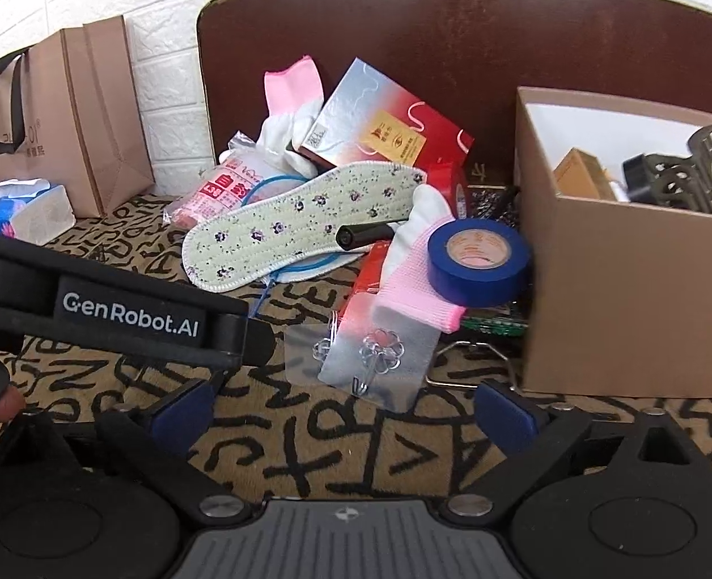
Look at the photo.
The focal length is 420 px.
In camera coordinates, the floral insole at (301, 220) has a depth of 33 centimeters.
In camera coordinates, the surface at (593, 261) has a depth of 16 centimeters.
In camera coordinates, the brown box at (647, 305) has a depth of 16 centimeters.
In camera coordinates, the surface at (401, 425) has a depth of 20 centimeters.
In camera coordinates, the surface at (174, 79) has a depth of 46 centimeters.
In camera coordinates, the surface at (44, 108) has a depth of 39 centimeters.
